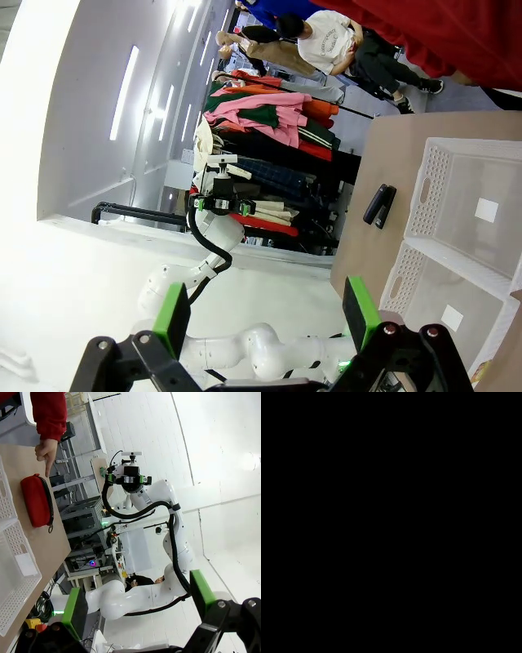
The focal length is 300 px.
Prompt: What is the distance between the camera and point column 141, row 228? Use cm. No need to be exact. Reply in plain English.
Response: 216 cm, roughly.

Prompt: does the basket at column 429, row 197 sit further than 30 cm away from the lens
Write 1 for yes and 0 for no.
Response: 1

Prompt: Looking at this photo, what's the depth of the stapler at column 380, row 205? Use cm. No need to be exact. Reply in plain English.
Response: 74 cm or so.

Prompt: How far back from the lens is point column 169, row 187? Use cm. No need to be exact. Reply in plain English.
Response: Depth: 562 cm.

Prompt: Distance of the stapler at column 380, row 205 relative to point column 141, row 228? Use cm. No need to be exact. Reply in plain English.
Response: Somewhere around 190 cm.

